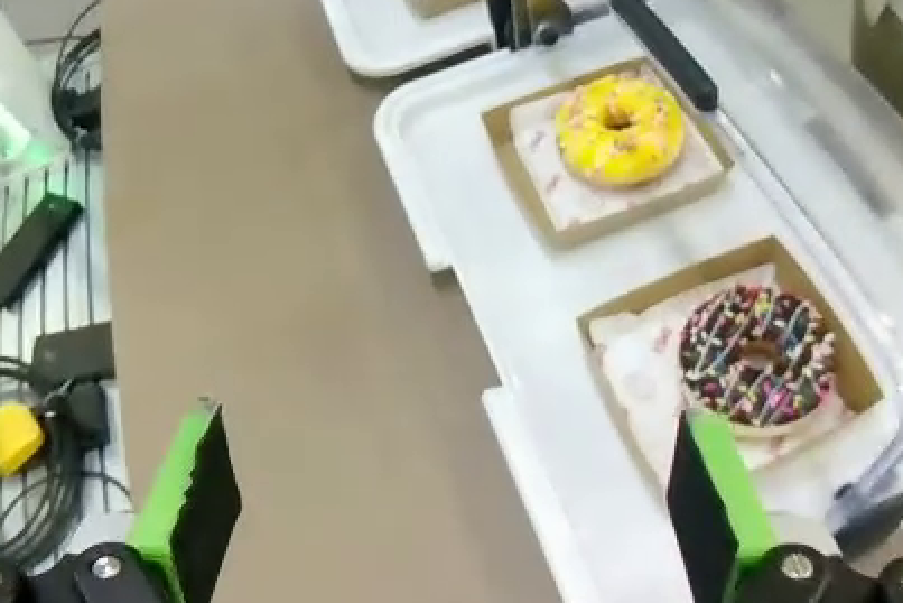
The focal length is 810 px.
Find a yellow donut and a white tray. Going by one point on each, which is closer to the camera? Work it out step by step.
Yellow donut: pixel (619, 128), depth: about 57.8 cm
White tray: pixel (608, 543), depth: about 41.7 cm
Comparison: 41.7 < 57.8
Closer to the camera: white tray
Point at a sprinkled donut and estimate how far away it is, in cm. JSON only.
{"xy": [758, 348], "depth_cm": 43.2}
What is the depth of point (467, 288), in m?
0.530
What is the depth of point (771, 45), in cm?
39.0
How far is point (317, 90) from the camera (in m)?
0.713
